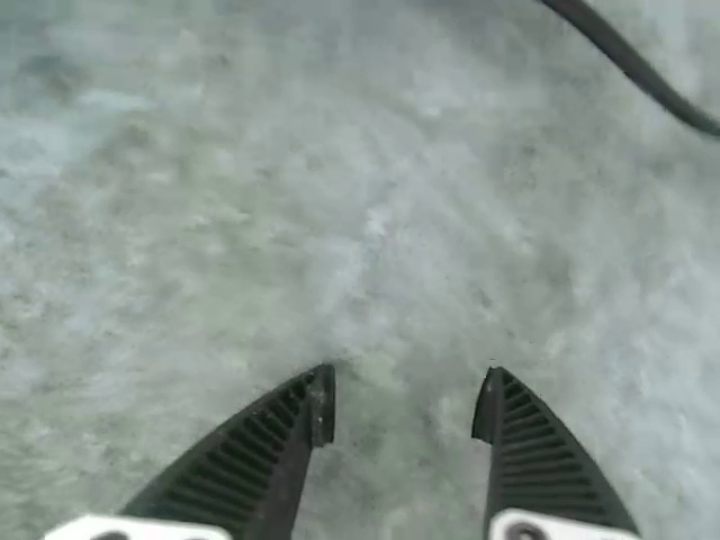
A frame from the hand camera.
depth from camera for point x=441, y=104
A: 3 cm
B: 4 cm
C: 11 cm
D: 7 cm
C

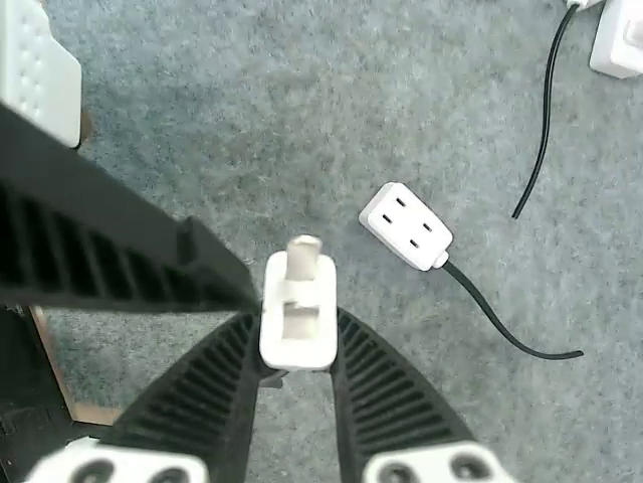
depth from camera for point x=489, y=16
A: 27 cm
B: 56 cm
A

